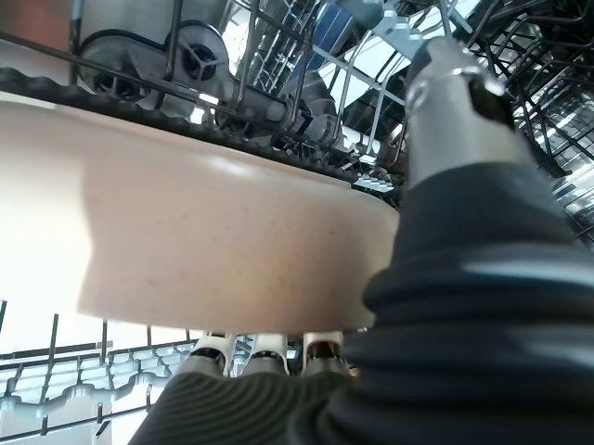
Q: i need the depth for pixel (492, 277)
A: About 4.7 cm
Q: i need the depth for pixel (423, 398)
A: About 4.6 cm
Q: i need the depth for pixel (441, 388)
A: About 4.6 cm
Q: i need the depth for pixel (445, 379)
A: About 4.5 cm
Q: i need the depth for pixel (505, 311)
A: About 4.5 cm
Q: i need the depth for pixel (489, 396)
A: About 4.2 cm
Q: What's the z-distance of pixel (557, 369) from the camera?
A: About 4.0 cm
